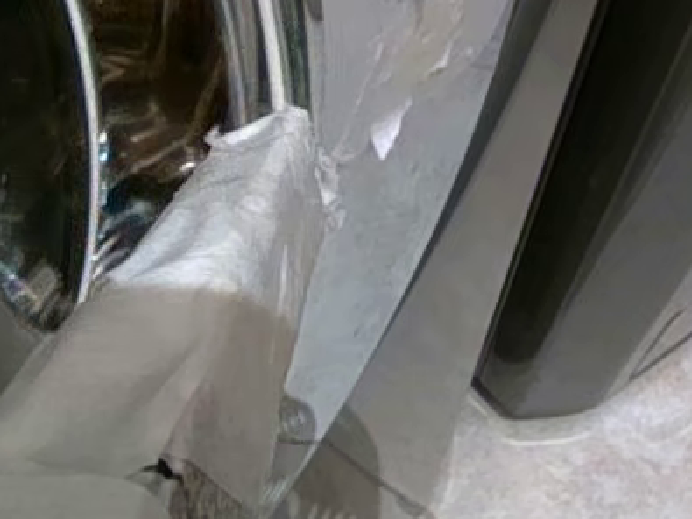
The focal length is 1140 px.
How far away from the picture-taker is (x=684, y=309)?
0.587 metres

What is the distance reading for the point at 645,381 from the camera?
0.719 m

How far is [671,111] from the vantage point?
0.380 m

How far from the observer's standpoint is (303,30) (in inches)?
5.49

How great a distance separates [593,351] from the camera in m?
0.589

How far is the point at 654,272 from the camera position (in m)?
0.506

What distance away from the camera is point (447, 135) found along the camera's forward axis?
20.6 cm

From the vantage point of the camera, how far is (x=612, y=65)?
14.61 inches

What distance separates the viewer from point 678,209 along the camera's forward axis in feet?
1.473
